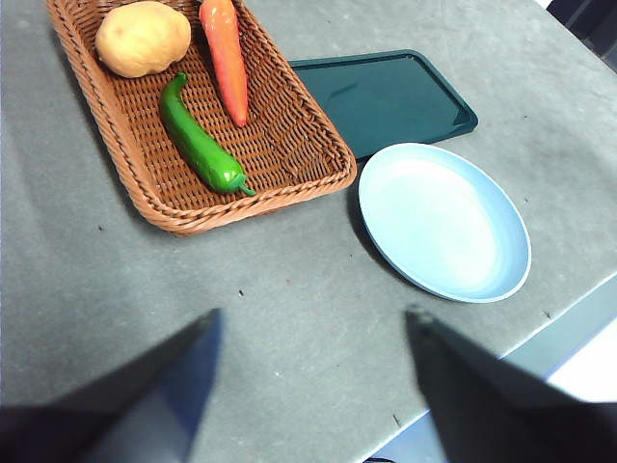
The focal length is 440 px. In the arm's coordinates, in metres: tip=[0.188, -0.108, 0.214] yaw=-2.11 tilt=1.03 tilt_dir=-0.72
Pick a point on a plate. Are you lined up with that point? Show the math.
Plate: pixel (443, 219)
Going straight down, the gripper lands at: (225, 453)
Offset right in the image ≈ 0.212 m
Offset up in the image ≈ 0.244 m
Image right, in the arm's axes = (cos(yaw), sin(yaw)) = (cos(-2.11), sin(-2.11)) = (-0.513, -0.858)
Image up, in the arm's axes = (-sin(yaw), cos(yaw)) = (0.858, -0.513)
Move = offset right × image right + offset up × image up = 0.212 × (-0.513, -0.858) + 0.244 × (0.858, -0.513) = (0.101, -0.307) m
New position = tip + move = (0.188, -0.108) + (0.101, -0.307) = (0.289, -0.415) m
Distance to move = √(0.101² + (-0.307)²) = 0.323 m
Lined up (within 0.02 m)? 0.323 ≥ 0.02, so no
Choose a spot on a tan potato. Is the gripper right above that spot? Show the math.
Tan potato: pixel (143, 38)
Going straight down, the gripper lands at: (225, 453)
Offset right in the image ≈ -0.122 m
Offset up in the image ≈ 0.320 m
Image right, in the arm's axes = (cos(yaw), sin(yaw)) = (cos(-2.11), sin(-2.11)) = (-0.513, -0.858)
Image up, in the arm's axes = (-sin(yaw), cos(yaw)) = (0.858, -0.513)
Move = offset right × image right + offset up × image up = -0.122 × (-0.513, -0.858) + 0.320 × (0.858, -0.513) = (0.337, -0.059) m
New position = tip + move = (0.188, -0.108) + (0.337, -0.059) = (0.525, -0.167) m
Distance to move = √(0.337² + (-0.059)²) = 0.342 m
Lined up (within 0.02 m)? 0.342 ≥ 0.02, so no
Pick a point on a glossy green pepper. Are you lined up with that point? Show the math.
Glossy green pepper: pixel (198, 143)
Going straight down, the gripper lands at: (225, 453)
Offset right in the image ≈ -0.057 m
Offset up in the image ≈ 0.230 m
Image right, in the arm's axes = (cos(yaw), sin(yaw)) = (cos(-2.11), sin(-2.11)) = (-0.513, -0.858)
Image up, in the arm's axes = (-sin(yaw), cos(yaw)) = (0.858, -0.513)
Move = offset right × image right + offset up × image up = -0.057 × (-0.513, -0.858) + 0.230 × (0.858, -0.513) = (0.227, -0.069) m
New position = tip + move = (0.188, -0.108) + (0.227, -0.069) = (0.415, -0.177) m
Distance to move = √(0.227² + (-0.069)²) = 0.237 m
Lined up (within 0.02 m)? 0.237 ≥ 0.02, so no
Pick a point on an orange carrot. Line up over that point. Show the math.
Orange carrot: pixel (227, 57)
Going straight down, the gripper lands at: (225, 453)
Offset right in the image ≈ -0.048 m
Offset up in the image ≈ 0.345 m
Image right, in the arm's axes = (cos(yaw), sin(yaw)) = (cos(-2.11), sin(-2.11)) = (-0.513, -0.858)
Image up, in the arm's axes = (-sin(yaw), cos(yaw)) = (0.858, -0.513)
Move = offset right × image right + offset up × image up = -0.048 × (-0.513, -0.858) + 0.345 × (0.858, -0.513) = (0.321, -0.136) m
New position = tip + move = (0.188, -0.108) + (0.321, -0.136) = (0.509, -0.244) m
Distance to move = √(0.321² + (-0.136)²) = 0.349 m
Lined up already (within 0.02 m)? 0.349 ≥ 0.02, so no
